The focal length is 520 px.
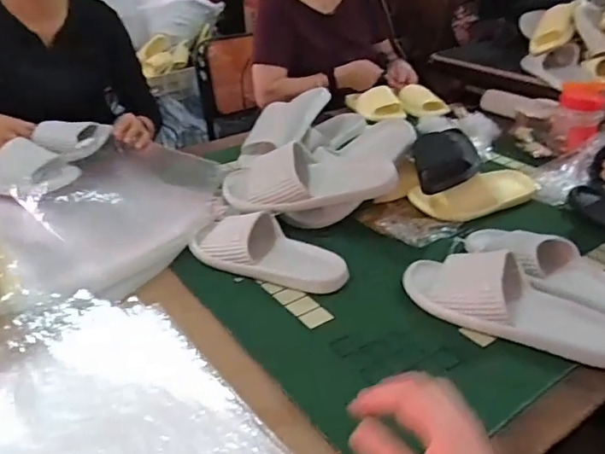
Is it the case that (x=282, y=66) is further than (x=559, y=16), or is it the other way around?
(x=282, y=66)

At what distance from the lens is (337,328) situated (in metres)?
0.685

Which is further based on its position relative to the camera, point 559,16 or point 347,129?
point 559,16

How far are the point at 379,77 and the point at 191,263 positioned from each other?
1.025 m

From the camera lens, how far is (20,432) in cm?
50.6

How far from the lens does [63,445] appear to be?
49.7 cm

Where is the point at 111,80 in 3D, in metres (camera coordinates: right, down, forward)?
(-0.503, -0.386, 1.374)

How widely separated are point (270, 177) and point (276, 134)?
206 mm

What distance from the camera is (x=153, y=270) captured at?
808 mm

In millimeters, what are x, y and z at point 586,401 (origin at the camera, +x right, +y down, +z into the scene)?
(324, 199, 595)

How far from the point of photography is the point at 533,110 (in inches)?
54.53

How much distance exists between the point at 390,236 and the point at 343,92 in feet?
2.690

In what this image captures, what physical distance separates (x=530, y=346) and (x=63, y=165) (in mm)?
905

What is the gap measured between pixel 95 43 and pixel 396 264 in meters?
0.987

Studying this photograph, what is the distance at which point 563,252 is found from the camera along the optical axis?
811mm

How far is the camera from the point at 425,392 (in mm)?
431

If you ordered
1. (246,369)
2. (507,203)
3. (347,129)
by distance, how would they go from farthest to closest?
(347,129) → (507,203) → (246,369)

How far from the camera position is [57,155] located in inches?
41.43

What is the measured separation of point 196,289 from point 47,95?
0.835 metres

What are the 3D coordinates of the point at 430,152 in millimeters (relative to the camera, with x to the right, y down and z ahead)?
(235, -138, 960)

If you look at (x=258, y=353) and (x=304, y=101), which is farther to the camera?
(x=304, y=101)

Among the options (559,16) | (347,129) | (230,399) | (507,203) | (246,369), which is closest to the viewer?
(230,399)

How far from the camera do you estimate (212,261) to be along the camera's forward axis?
81.8 centimetres
